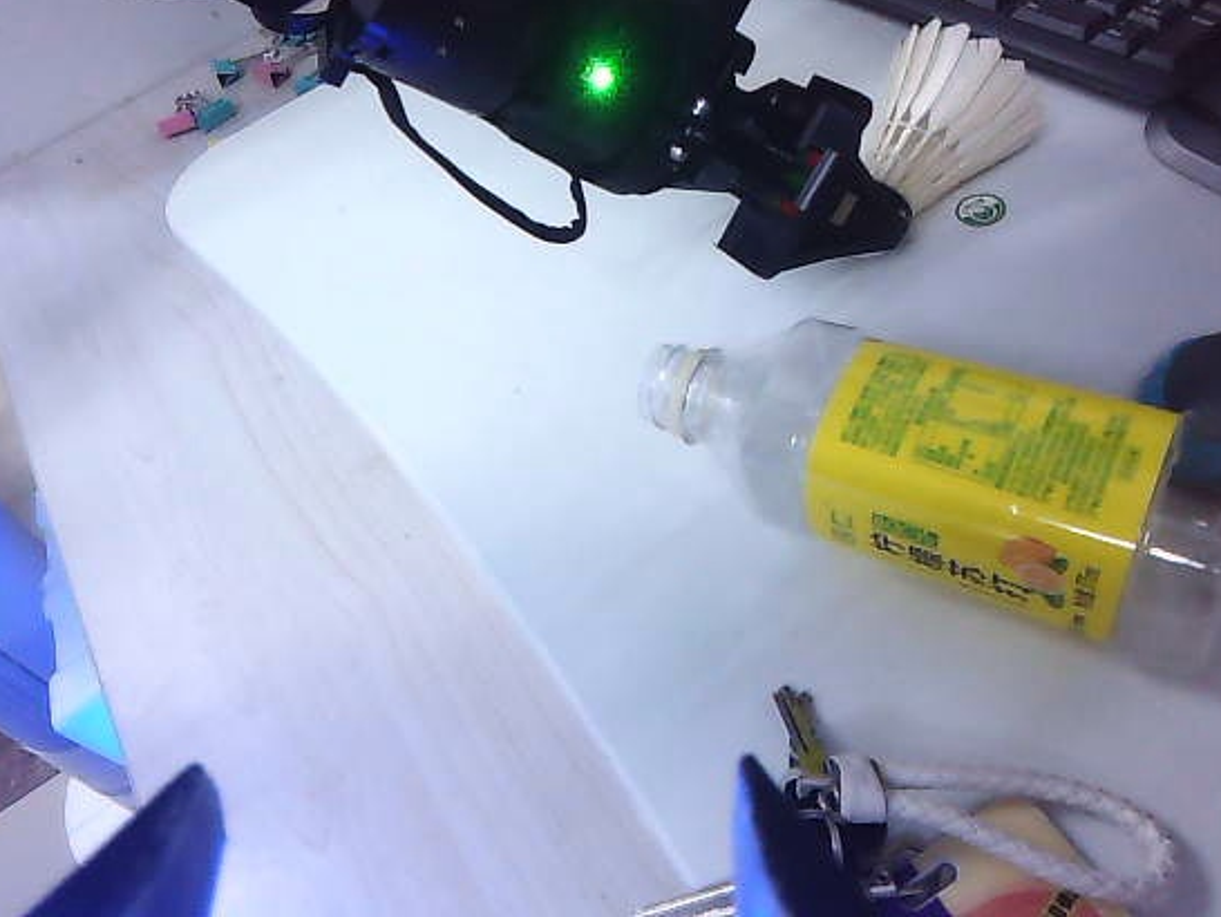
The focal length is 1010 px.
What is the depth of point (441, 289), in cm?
45.7
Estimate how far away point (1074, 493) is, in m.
0.254
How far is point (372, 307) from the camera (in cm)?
46.1
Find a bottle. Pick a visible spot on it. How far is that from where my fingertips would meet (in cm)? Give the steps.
Where the fingertips would meet: pixel (482, 772), depth ≈ 9.6 cm
Bottle: pixel (1029, 493), depth ≈ 25.8 cm
Forward = object depth - fingertip depth = 25.8 - 9.6 = 16.2 cm
Right of the fingertips ≈ 12.3 cm
Down from the fingertips ≈ -0.8 cm
Straight-line distance = √(forward² + right² + down²) = √(16.2² + 12.3² + (-0.8)²) = 20.4 cm
